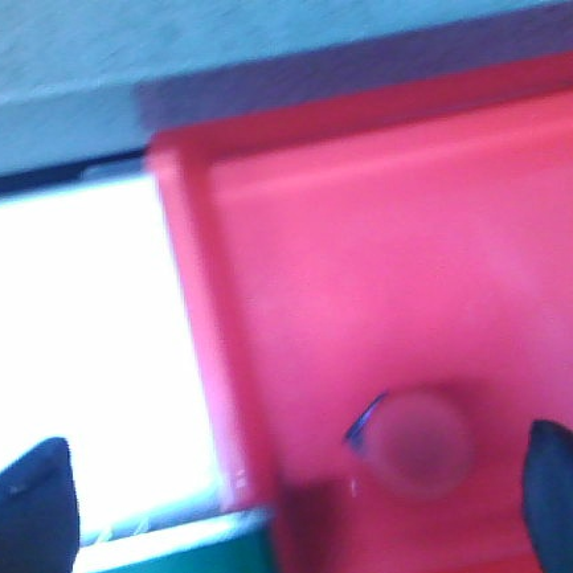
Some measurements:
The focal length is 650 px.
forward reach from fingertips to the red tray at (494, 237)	214 mm
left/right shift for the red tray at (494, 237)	right: 93 mm
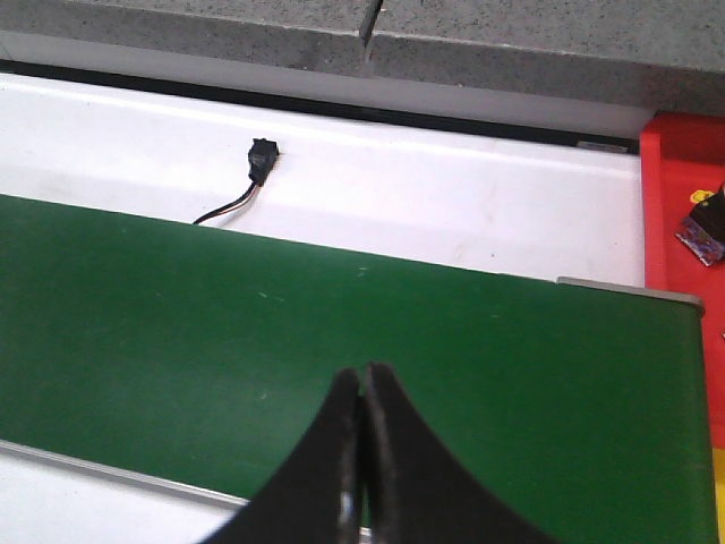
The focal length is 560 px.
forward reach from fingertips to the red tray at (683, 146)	336 mm
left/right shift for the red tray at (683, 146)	right: 242 mm
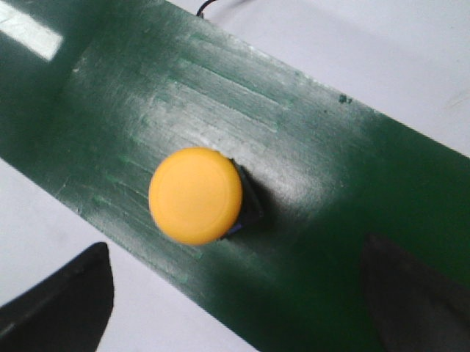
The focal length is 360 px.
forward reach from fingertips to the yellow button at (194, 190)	28 mm
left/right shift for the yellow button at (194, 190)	left: 18 mm
